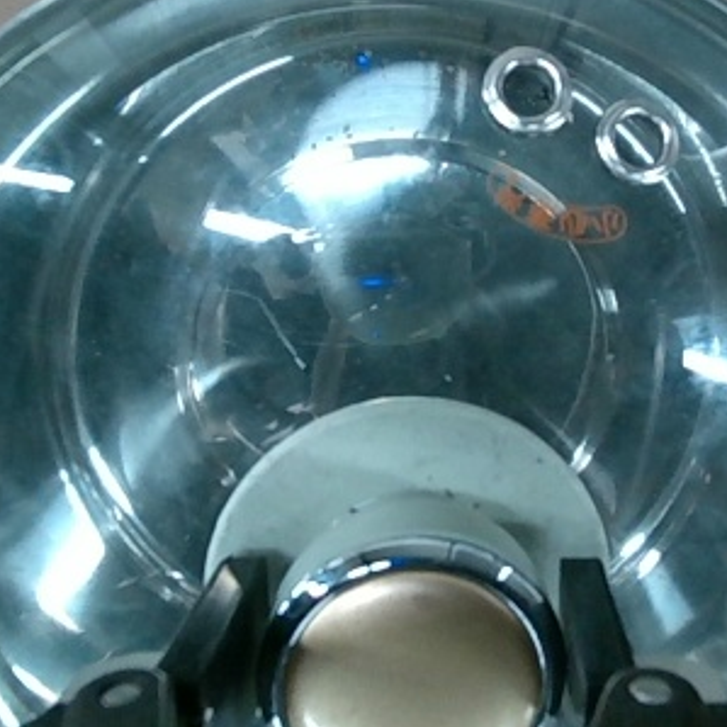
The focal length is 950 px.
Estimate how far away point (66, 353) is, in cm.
19.0
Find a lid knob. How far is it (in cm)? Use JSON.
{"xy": [414, 684], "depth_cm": 13.3}
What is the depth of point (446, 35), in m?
0.18
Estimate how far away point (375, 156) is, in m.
0.19
